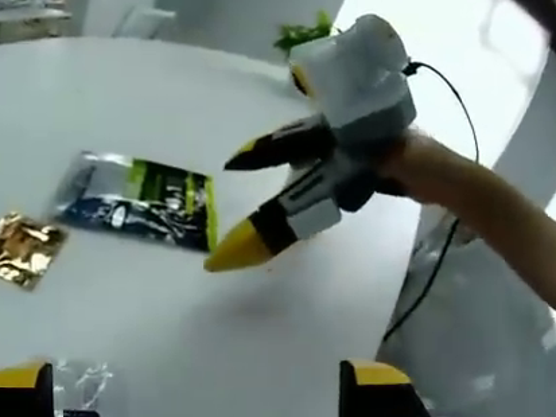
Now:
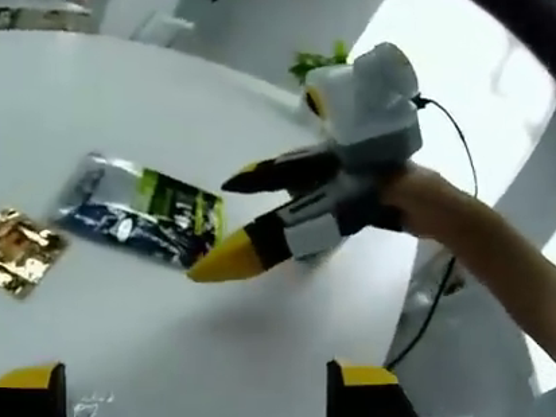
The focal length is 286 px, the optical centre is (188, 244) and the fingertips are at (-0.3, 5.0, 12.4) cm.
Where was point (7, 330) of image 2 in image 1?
[17, 322]
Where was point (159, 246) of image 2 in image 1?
[152, 228]
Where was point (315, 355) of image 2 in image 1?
[319, 323]
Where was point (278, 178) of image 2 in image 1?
[278, 152]
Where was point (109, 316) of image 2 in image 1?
[110, 297]
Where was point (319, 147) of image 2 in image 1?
[314, 119]
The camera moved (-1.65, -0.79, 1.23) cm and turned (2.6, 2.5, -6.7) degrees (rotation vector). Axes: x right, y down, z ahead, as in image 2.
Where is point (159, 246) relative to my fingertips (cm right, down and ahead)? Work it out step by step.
Match in image 1: (152, 228)
Lens distortion: small
Corrected for the turn = (152, 228) rotated by (-2.6, -2.5, 6.7) degrees = (141, 236)
Disparity in x = 141 - 159 = -18 px
Pixels from centre = 141 - 188 = -47 px
Depth = (focal length × move right - pixels from centre × move ahead) / disparity = (286 × (-1.65) - (-47) × 1.23) / (-18) = (-471.9 - (-57.81)) / (-18) = -414.09 / (-18) = 23.0 cm
Right of the camera = (x - centre x) × depth / focal length = (159 - 188) × 23.0 / 286 = -2.3 cm
Down from the camera = (y - centre y) × depth / focal length = (246 - 244) × 23.0 / 286 = 0.2 cm
From the fingertips = (right, down, depth) - fingertips = (-2.3, 0.2, 23.0) - (-0.3, 5.0, 12.4) = (-2.0, -4.8, 10.6) cm
Between the fingers? no
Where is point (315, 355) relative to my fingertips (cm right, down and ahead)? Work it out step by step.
Match in image 1: (319, 323)
Lens distortion: too large to triangulate
Estimated depth ≈ 22.6 cm
Right of the camera ≈ 11.5 cm
Down from the camera ≈ 10.1 cm
From the fingertips = (right, down, depth) - fingertips = (11.5, 10.1, 22.6) - (-0.3, 5.0, 12.4) = (11.8, 5.1, 10.2) cm
Between the fingers? no
